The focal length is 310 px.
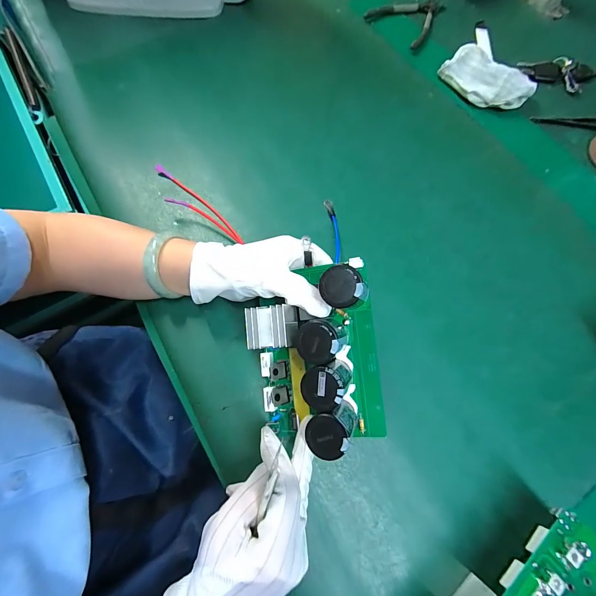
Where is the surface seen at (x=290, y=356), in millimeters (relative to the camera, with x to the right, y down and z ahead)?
(-8, 57, 299)

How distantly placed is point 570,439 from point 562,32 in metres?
0.676

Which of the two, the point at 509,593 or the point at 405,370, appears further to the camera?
the point at 405,370

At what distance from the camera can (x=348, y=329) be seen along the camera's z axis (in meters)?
0.287

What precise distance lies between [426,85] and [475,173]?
0.166 meters

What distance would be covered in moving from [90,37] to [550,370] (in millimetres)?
810

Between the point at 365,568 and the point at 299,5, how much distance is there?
0.805m

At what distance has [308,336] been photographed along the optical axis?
24.5cm

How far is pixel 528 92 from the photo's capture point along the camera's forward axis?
1.444 ft

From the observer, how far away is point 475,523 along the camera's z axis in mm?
283

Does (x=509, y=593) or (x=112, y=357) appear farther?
(x=112, y=357)

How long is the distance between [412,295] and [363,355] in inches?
4.81

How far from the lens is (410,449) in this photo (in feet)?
0.998

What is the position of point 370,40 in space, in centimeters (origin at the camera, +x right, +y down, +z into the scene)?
(11.7, -41.4, 49.4)

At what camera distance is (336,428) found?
231mm

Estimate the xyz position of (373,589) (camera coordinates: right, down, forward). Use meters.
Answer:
(0.065, 0.251, 0.263)

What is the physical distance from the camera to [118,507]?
0.327 m

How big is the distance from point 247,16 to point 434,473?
0.738 metres

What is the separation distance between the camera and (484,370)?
0.329 metres

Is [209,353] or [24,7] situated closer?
[209,353]

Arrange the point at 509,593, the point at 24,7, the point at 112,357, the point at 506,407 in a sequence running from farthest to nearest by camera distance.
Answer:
the point at 24,7
the point at 112,357
the point at 506,407
the point at 509,593

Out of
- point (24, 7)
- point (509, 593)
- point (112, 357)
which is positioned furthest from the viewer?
point (24, 7)

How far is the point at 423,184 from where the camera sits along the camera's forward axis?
417 mm
